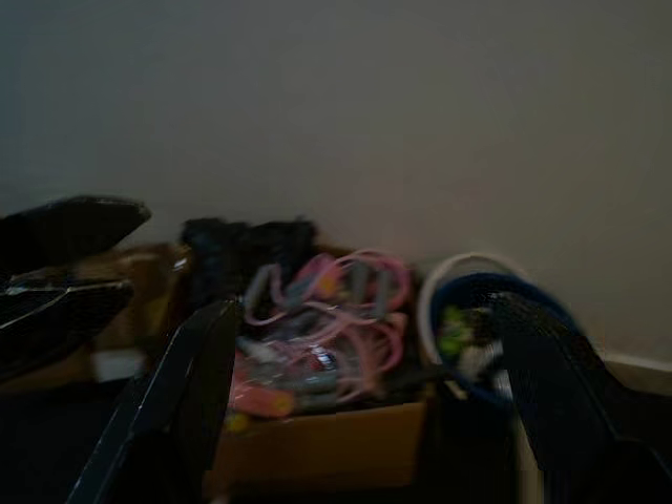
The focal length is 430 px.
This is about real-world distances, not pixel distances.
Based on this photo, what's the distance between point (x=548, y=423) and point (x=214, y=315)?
about 0.070 m
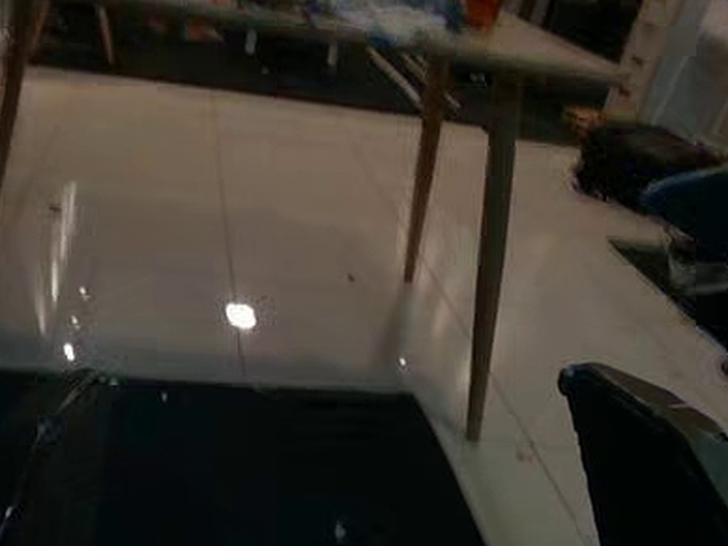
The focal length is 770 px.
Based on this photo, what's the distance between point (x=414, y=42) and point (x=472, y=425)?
about 0.636 m
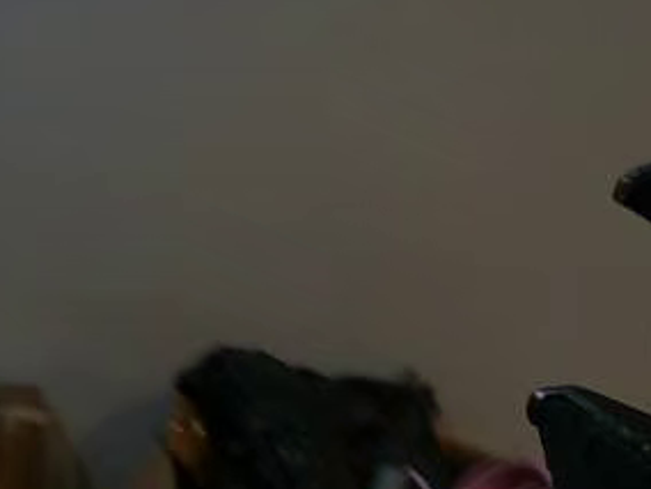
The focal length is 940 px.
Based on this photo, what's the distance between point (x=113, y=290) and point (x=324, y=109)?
about 0.258 m
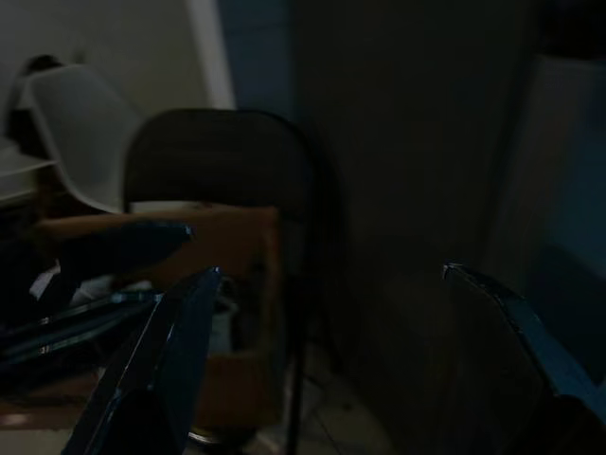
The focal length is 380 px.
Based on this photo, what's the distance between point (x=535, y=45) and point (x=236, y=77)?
about 0.515 m
